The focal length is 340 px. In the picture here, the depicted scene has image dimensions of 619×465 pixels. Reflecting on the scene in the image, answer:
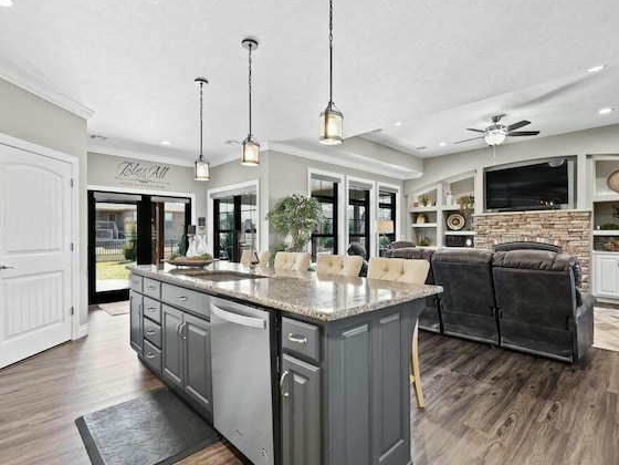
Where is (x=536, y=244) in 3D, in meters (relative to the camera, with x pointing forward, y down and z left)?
(6.36, 0.22, -4.29)

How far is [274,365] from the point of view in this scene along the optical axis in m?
1.57

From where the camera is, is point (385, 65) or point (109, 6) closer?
point (109, 6)

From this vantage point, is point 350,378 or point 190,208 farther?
point 190,208

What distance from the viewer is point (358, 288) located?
1.90 metres

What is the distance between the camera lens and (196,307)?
2.21 metres

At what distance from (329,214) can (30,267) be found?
480cm

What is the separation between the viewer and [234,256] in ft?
23.0

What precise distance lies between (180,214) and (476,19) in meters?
6.15

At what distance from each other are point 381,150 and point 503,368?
16.4ft

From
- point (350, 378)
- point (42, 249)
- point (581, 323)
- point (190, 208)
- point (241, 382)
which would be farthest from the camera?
point (190, 208)

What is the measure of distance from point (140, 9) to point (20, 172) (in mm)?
2192

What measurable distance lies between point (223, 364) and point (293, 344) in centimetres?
61

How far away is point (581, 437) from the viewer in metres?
1.97

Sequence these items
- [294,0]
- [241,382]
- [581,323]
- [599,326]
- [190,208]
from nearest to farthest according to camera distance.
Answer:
[241,382], [294,0], [581,323], [599,326], [190,208]

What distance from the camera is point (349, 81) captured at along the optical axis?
132 inches

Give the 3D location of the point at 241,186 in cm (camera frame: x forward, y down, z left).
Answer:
(632, -84, 124)

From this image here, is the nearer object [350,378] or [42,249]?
[350,378]

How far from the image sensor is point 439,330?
3878mm

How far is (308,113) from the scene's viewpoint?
4.32 m

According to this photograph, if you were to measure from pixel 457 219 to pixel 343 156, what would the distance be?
10.9ft

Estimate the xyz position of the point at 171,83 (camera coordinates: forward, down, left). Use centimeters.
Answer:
(350, -150, 139)

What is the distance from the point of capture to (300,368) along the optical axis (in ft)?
4.76
